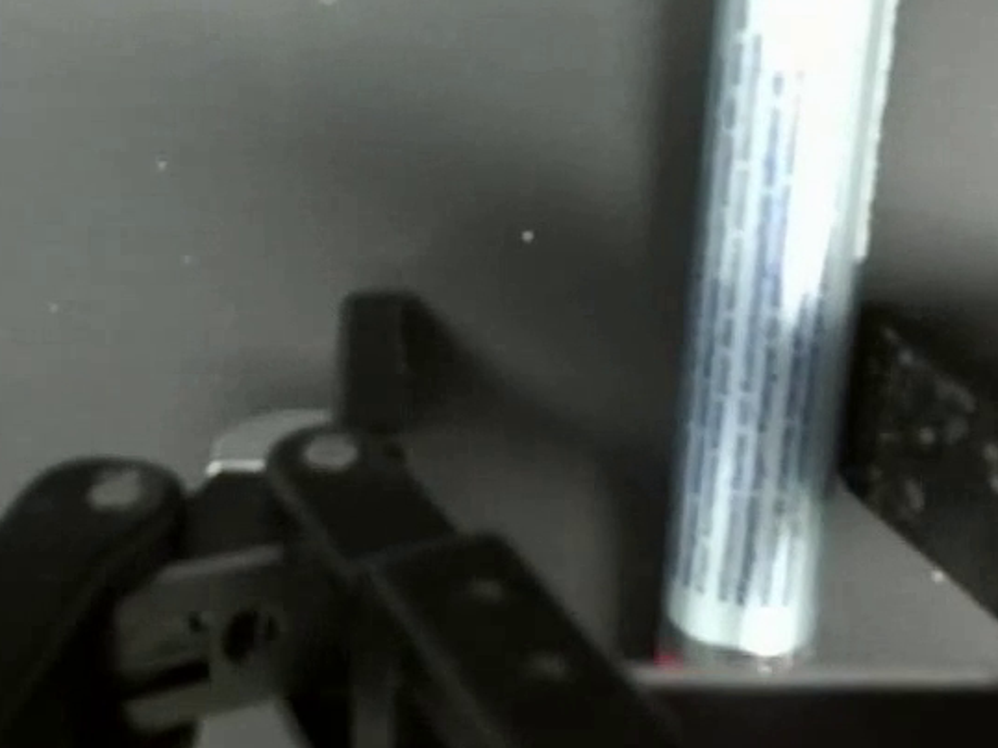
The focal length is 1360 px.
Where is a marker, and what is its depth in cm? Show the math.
Position in the image: (785, 284)
Edge pixels: (697, 240), (865, 256)
Apparent size = sqrt((865 - 697)**2 + (256 - 240)**2) = 169 px
True size ~ 1.8 cm
Distance = focal length * true size / apparent size = 1360 * 1.8 / 169 = 14.5 cm
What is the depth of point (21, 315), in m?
0.173
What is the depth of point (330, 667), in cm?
11.8
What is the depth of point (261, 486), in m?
0.126
